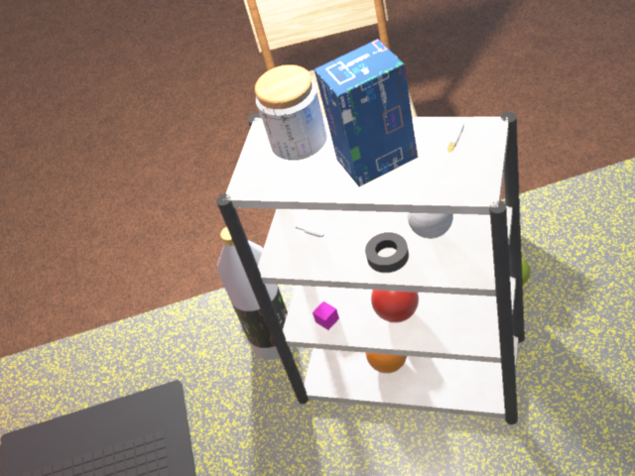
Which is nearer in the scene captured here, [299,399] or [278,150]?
[278,150]

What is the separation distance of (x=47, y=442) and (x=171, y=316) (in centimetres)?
33.3

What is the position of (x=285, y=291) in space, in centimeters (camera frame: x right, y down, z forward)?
(-6.4, 10.5, 173.4)

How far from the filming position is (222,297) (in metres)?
1.755

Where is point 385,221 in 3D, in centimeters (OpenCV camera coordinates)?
(10.2, -2.5, 132.5)

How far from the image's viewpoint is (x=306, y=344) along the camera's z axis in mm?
1420

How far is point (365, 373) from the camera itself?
61.17 inches

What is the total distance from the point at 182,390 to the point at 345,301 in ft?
1.242

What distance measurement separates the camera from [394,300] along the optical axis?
1356mm

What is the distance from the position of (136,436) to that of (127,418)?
4.5cm

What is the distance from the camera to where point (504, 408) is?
142.9 cm

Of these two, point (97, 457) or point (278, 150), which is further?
point (97, 457)

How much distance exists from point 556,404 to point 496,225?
0.504 m

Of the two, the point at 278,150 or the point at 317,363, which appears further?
the point at 317,363

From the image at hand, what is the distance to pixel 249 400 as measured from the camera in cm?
158.3

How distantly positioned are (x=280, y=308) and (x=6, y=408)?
580 mm

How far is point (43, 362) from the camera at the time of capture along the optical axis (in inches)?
68.28

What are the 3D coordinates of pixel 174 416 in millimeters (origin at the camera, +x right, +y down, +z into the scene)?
(-258, 322, 1576)

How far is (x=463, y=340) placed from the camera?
135.9 cm

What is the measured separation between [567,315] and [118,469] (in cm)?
83.4

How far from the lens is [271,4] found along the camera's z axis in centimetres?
269.4
